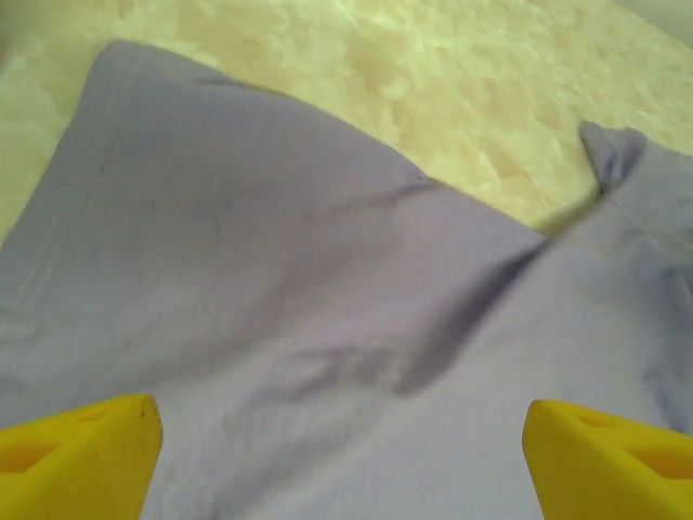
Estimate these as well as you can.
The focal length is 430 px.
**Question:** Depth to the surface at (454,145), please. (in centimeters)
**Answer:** 31.4 cm

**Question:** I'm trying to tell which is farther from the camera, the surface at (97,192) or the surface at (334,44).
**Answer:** The surface at (334,44)

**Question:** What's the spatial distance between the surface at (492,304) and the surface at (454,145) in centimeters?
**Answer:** 11.9 cm

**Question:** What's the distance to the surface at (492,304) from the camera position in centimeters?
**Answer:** 29.4 cm

